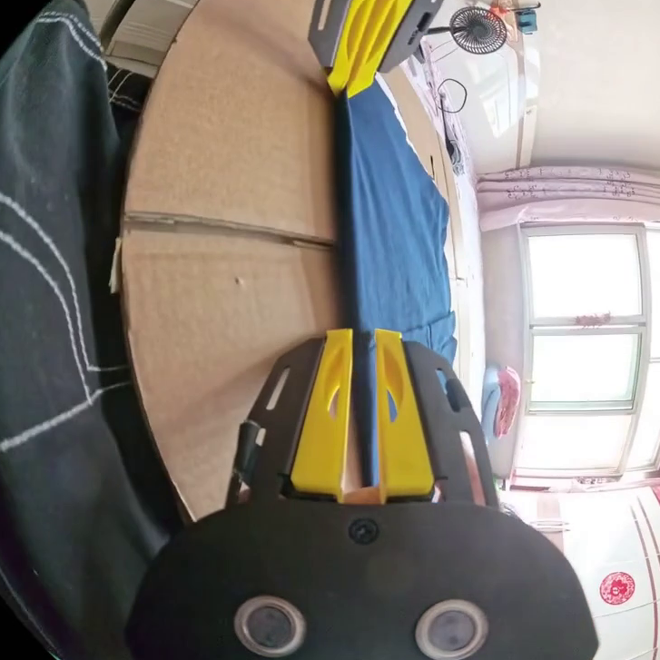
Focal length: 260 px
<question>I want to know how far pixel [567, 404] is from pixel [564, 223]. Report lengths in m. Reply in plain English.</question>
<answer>3.50 meters or so.</answer>
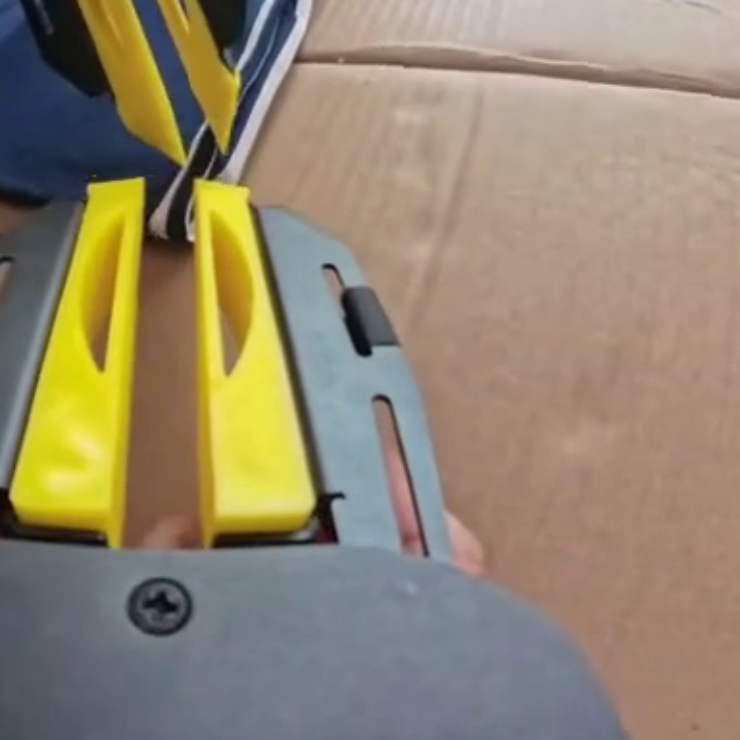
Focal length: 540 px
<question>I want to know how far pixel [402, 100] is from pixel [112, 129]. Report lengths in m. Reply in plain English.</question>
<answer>0.27 meters or so.</answer>
